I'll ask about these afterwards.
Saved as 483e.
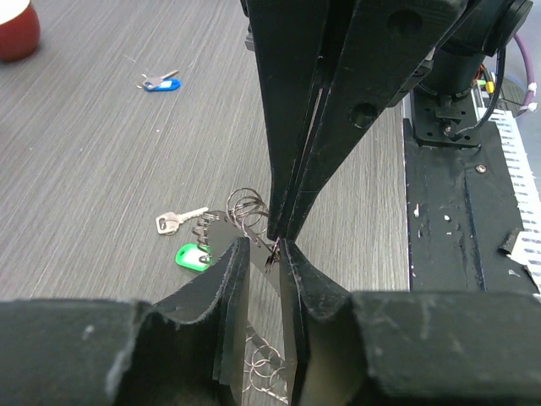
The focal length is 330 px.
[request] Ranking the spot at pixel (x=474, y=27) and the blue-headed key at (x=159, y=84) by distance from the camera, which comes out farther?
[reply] The blue-headed key at (x=159, y=84).
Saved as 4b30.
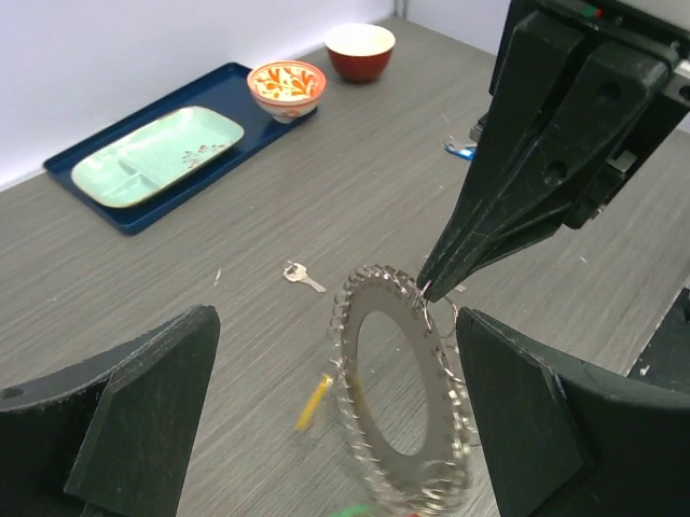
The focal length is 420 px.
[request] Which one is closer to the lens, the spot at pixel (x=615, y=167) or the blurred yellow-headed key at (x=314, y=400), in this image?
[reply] The spot at pixel (x=615, y=167).
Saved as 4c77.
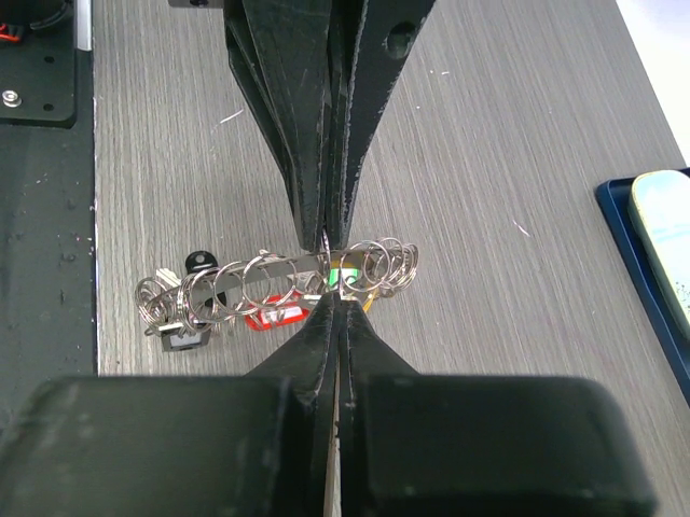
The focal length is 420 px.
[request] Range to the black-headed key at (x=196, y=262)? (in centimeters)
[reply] 29.3 cm.
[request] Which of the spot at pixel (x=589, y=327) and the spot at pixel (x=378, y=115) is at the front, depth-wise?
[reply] The spot at pixel (x=378, y=115).
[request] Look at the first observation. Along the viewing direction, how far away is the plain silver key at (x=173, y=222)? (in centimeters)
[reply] 32.7 cm.
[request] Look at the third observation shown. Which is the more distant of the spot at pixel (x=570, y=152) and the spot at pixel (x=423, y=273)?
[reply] The spot at pixel (x=570, y=152).
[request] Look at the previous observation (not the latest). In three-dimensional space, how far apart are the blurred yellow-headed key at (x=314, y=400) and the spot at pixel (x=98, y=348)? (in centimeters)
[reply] 22.2 cm.
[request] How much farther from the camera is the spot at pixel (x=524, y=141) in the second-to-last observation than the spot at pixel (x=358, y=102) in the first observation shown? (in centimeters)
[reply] 6.6 cm.
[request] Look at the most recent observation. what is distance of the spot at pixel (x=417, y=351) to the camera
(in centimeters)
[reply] 33.8 cm.
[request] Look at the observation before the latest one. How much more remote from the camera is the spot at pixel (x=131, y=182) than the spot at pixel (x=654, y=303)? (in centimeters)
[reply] 9.9 cm.
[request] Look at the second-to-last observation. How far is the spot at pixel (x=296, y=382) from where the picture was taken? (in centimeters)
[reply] 39.4 cm.
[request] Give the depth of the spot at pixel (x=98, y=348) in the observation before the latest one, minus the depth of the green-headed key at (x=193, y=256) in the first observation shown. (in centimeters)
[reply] 11.3 cm.
